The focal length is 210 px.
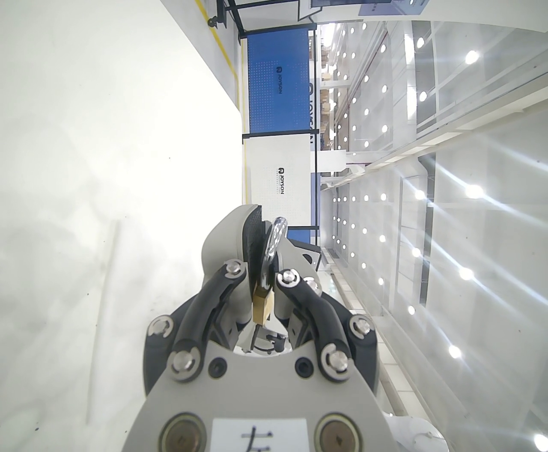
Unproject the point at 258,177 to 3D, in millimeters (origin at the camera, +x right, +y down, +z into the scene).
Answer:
(-104, -662, 2753)

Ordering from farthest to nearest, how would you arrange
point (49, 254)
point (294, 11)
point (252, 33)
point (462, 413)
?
point (462, 413)
point (252, 33)
point (294, 11)
point (49, 254)

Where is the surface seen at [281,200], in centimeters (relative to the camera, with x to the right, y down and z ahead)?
(20.4, -34.0, 271.8)

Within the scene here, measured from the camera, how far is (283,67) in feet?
8.508

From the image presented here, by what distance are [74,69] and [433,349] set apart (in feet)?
18.057

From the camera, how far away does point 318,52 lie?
269.7cm

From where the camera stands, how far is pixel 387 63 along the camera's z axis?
14.543 ft

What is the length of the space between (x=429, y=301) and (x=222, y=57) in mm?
5322

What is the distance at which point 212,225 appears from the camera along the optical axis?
1.467ft

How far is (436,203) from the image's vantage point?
3806mm

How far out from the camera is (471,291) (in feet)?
10.238

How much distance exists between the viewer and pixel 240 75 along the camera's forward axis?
269.8 cm

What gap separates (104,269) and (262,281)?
17.2 centimetres

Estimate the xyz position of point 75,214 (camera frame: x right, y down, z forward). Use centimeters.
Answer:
(-15.9, -1.0, 16.2)

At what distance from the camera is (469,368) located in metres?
2.991

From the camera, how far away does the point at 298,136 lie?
103.56 inches

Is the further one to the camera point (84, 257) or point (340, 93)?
point (340, 93)

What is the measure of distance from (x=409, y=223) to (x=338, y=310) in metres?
5.363

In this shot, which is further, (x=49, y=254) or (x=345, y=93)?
(x=345, y=93)

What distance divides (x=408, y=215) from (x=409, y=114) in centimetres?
212.0

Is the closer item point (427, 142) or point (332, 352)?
point (332, 352)

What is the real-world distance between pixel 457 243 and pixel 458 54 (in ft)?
10.084

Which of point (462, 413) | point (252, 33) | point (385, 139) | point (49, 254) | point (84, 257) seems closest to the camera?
point (49, 254)
